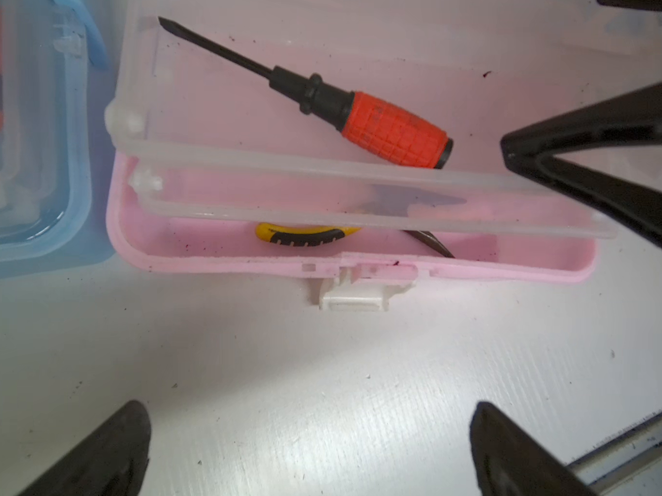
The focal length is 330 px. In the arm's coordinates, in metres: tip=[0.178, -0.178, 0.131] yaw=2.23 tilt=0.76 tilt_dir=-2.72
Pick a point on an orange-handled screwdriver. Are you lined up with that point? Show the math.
Orange-handled screwdriver: pixel (351, 112)
Where the gripper would land if lowered vertically: (270, 370)
Gap right in the picture: about 0.025 m
Gap up in the picture: about 0.115 m
Picture right, in the arm's axes = (cos(yaw), sin(yaw)) = (cos(2.23), sin(2.23)) = (-0.612, 0.790)
Picture up, in the arm's axes = (-sin(yaw), cos(yaw)) = (-0.790, -0.612)
Move = gap right * picture right + gap up * picture up = 0.025 * (-0.612, 0.790) + 0.115 * (-0.790, -0.612) = (-0.106, -0.051) m
Goal = tip + move = (0.178, -0.178) + (-0.106, -0.051) = (0.072, -0.229) m
Length of the move = sqrt((-0.106)^2 + (-0.051)^2) = 0.118 m
Lined up (within 0.02 m)? 0.118 >= 0.02, so no
